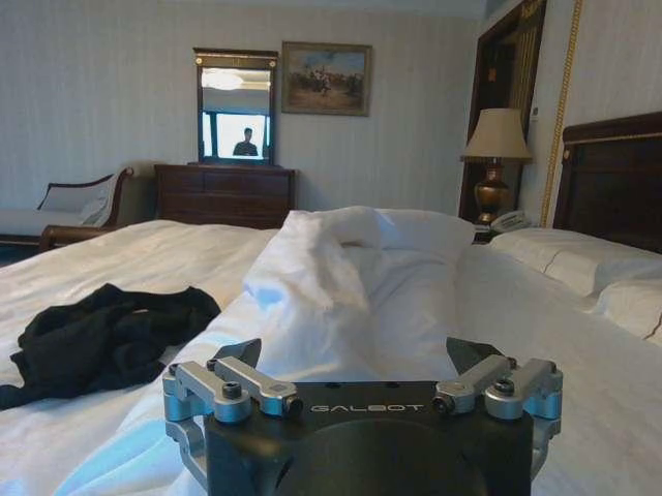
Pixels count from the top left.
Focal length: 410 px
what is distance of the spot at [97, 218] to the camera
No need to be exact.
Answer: Looking through the camera, the spot at [97, 218] is about 10 ft away.
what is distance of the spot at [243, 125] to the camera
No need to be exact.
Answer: Looking through the camera, the spot at [243, 125] is about 12 ft away.
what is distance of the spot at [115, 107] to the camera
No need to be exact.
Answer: Looking through the camera, the spot at [115, 107] is about 12 ft away.
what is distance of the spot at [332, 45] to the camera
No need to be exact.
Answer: Looking through the camera, the spot at [332, 45] is about 12 ft away.
